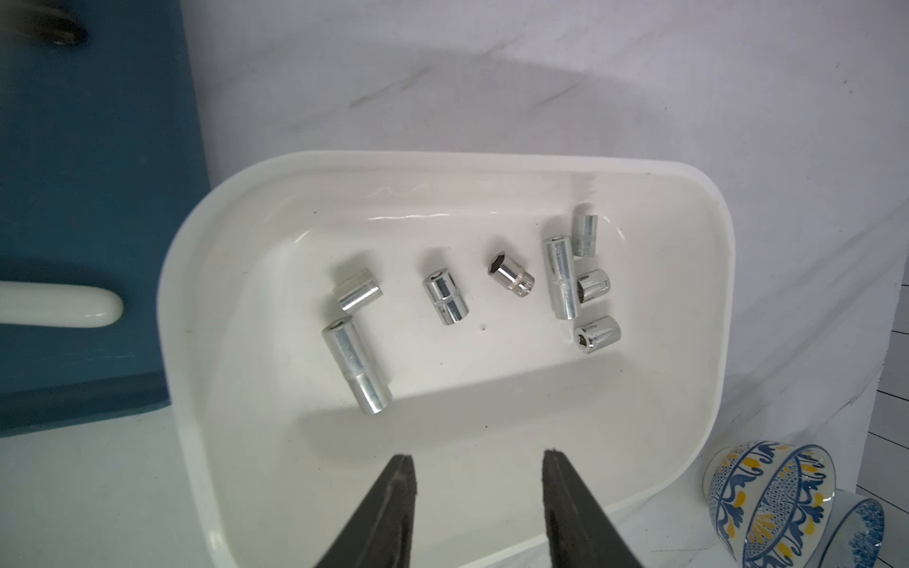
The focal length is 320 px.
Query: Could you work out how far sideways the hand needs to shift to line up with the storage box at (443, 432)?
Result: Best guess: 1.4 centimeters left.
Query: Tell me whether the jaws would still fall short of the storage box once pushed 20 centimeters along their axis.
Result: no
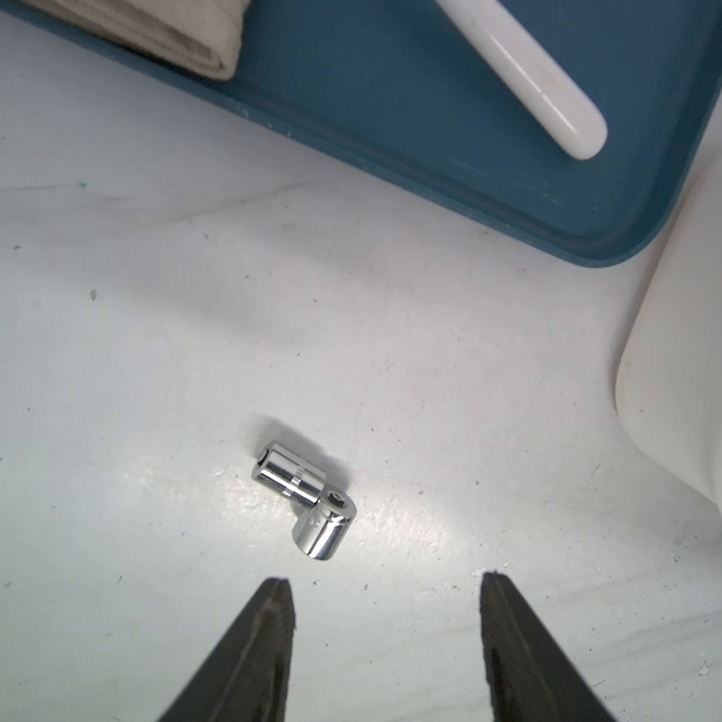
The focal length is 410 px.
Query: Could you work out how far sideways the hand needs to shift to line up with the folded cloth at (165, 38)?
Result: Best guess: 5.4 centimeters left.
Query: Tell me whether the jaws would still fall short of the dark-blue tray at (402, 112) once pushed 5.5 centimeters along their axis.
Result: yes
